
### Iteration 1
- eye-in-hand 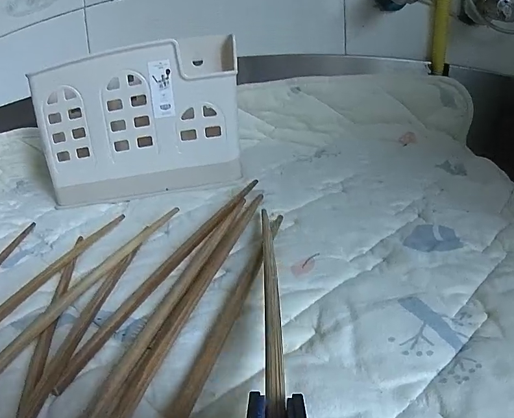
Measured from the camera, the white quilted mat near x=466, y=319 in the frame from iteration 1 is 18.2 cm away.
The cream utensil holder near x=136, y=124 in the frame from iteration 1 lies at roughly 34.4 cm from the camera.

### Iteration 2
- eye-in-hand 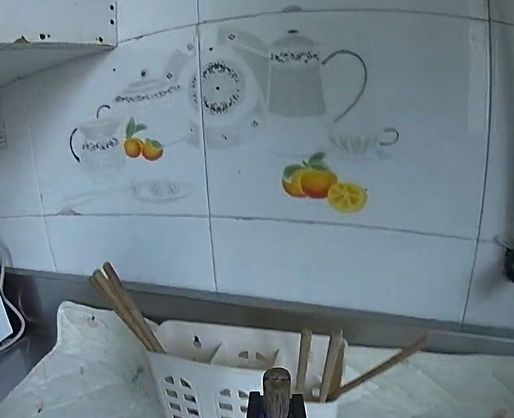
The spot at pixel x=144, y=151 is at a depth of 52.9 cm.
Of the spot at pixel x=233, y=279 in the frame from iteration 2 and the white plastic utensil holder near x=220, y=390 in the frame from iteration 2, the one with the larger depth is the spot at pixel x=233, y=279 in the frame from iteration 2.

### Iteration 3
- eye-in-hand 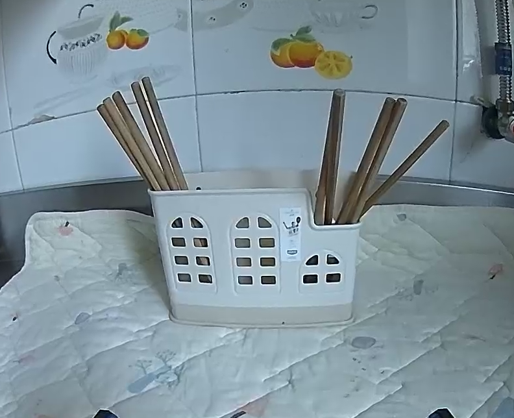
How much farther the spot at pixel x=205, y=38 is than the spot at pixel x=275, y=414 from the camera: 21.6 cm.
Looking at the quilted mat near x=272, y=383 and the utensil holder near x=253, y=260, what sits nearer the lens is the quilted mat.
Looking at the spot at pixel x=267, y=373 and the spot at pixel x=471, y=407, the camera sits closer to the spot at pixel x=471, y=407.
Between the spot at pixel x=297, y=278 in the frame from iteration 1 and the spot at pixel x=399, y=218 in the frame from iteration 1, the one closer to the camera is the spot at pixel x=297, y=278 in the frame from iteration 1.
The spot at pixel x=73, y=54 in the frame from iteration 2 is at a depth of 48.7 cm.
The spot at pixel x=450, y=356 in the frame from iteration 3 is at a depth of 32.2 cm.
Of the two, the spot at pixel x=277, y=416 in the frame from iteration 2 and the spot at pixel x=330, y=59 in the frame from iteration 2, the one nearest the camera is the spot at pixel x=277, y=416 in the frame from iteration 2.
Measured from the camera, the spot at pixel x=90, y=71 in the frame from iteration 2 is 52.6 cm away.
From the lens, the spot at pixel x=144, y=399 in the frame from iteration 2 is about 48.0 cm away.
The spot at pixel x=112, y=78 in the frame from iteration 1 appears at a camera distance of 32.4 cm.
